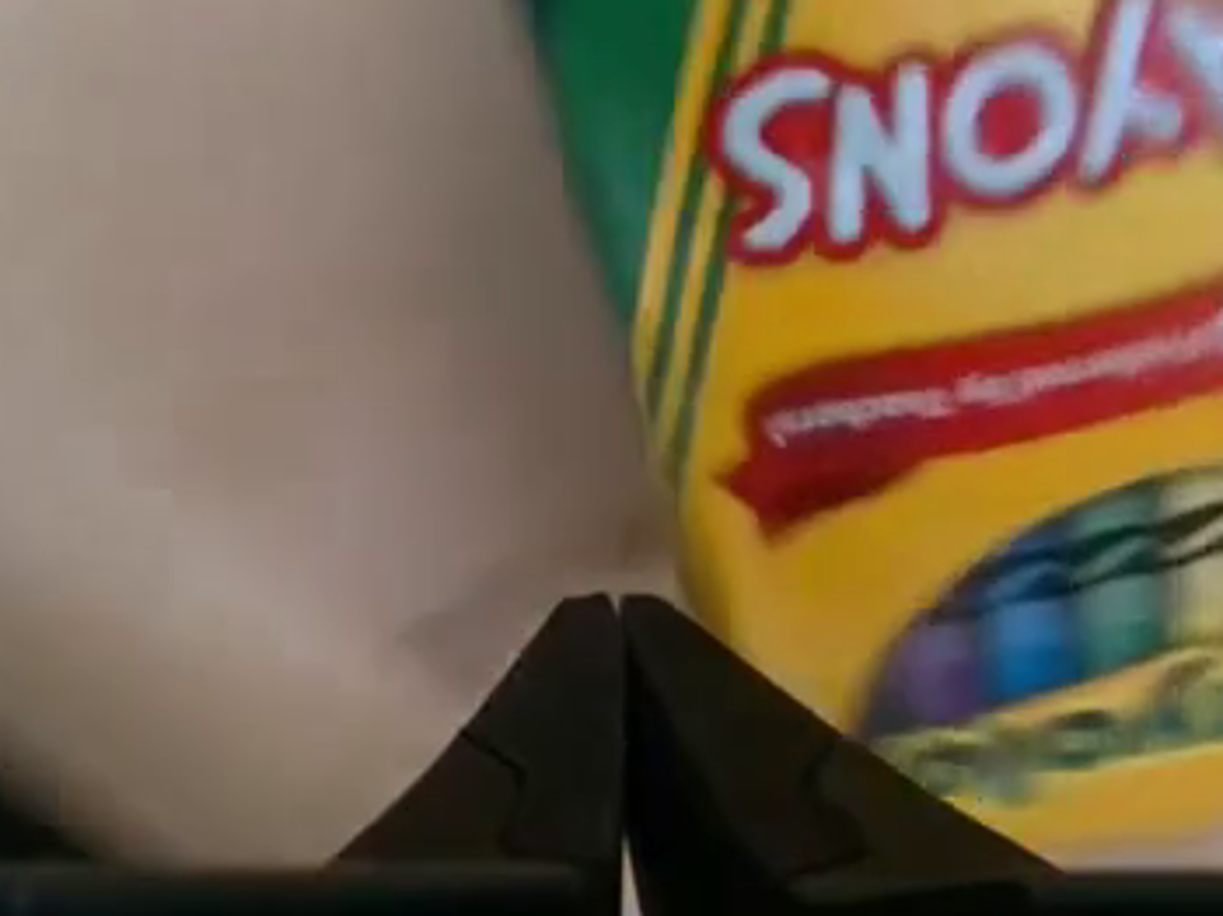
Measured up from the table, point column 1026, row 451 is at 2.8 cm.
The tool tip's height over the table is 1.6 cm.
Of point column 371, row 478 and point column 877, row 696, point column 371, row 478 is lower.
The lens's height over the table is 11.1 cm.
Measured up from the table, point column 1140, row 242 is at 2.8 cm.
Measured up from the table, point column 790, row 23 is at 2.8 cm.
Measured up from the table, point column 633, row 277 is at 2.7 cm.
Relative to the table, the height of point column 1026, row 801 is 2.8 cm.
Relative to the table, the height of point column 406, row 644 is 0.0 cm.
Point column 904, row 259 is 2.8 cm above the table.
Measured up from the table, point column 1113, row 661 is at 2.8 cm.
